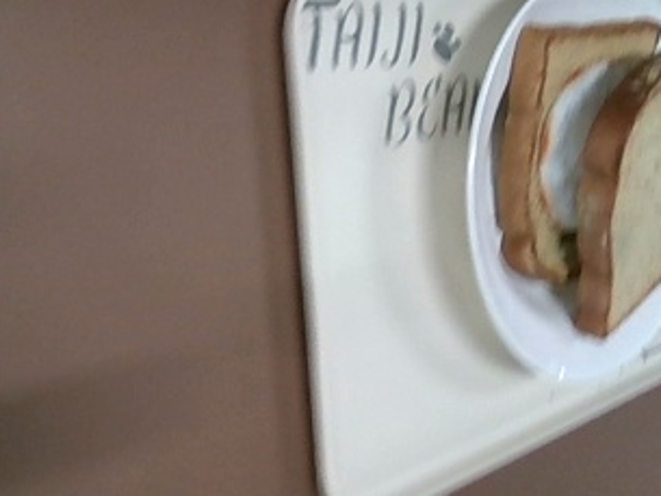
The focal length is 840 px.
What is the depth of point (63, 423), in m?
0.31
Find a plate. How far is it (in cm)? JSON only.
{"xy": [527, 308], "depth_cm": 47.9}
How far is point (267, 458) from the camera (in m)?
0.37
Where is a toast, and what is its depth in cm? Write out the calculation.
Pixel: (653, 135)
Endpoints: (642, 299), (653, 57)
Size in pixels = √((653 - 642)² + (299 - 57)²) = 242 px
Physical size ≈ 13.3 cm
Distance = focal length · physical size / size in pixels = 840 · 13.3 / 242 = 46.2 cm
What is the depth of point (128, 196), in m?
0.32
